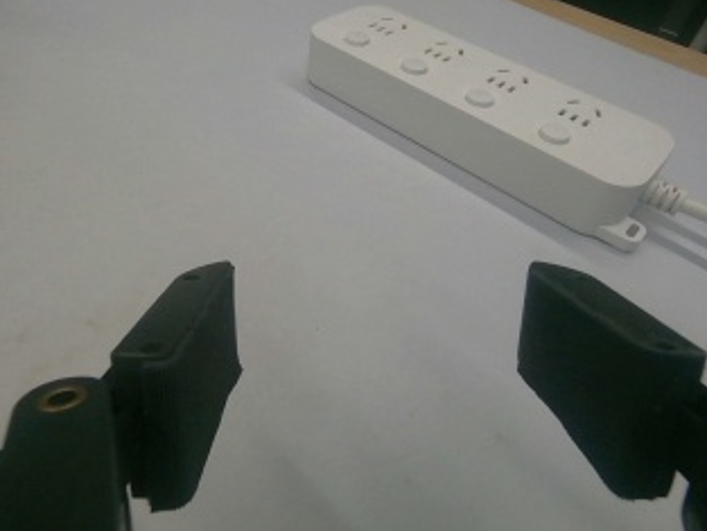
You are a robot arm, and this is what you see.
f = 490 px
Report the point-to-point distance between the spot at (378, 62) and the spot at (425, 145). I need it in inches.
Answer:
2.1
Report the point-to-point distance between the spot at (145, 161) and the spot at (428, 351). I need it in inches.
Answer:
6.5
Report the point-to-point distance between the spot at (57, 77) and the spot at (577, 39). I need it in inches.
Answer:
14.5
